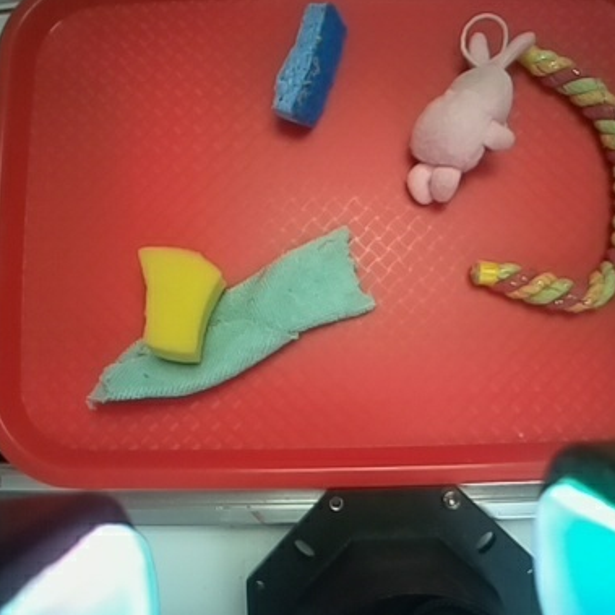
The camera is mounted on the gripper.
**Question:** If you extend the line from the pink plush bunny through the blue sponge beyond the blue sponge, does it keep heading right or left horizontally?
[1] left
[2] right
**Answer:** 1

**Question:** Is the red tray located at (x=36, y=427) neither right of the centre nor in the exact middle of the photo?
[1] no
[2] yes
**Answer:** 2

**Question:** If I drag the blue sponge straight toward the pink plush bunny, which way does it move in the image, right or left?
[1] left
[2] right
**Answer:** 2

